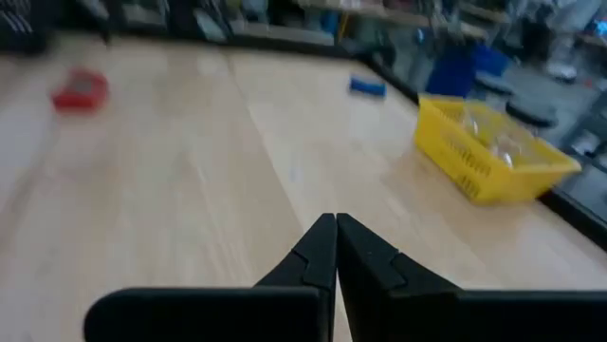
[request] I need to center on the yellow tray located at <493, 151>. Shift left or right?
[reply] right
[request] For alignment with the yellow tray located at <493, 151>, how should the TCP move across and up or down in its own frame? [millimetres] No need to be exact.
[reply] right by 187; down by 39
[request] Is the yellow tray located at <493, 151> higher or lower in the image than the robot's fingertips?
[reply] higher
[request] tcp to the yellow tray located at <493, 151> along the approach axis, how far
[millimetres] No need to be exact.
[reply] 214
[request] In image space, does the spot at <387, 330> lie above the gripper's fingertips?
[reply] no
